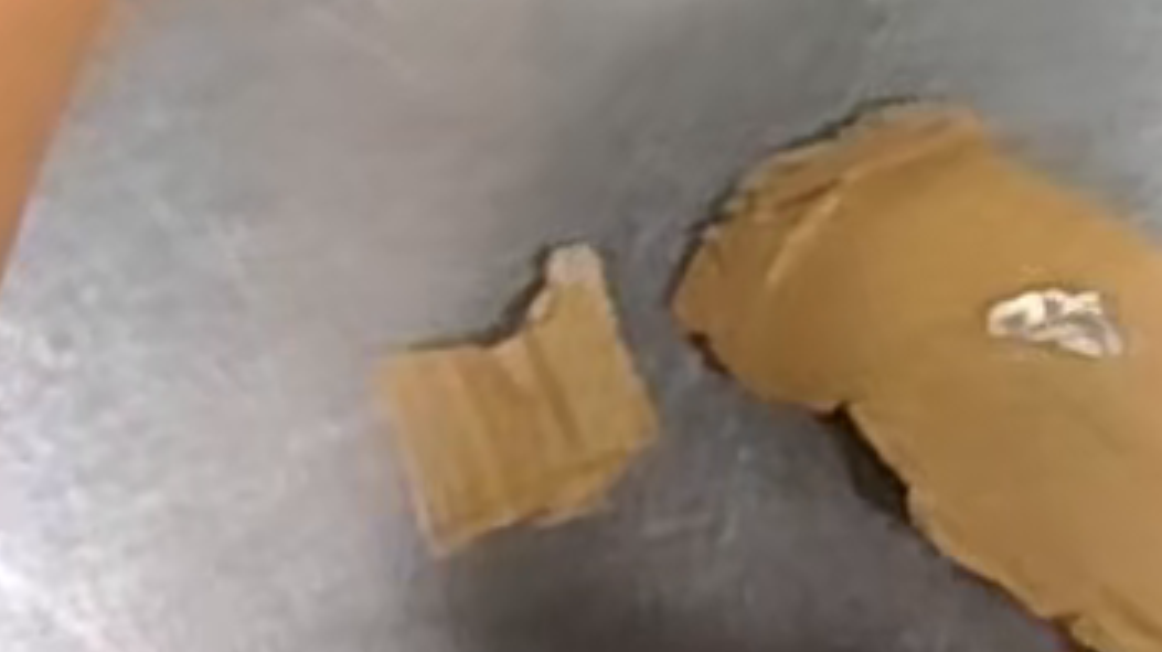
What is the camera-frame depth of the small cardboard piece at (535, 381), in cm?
51.8
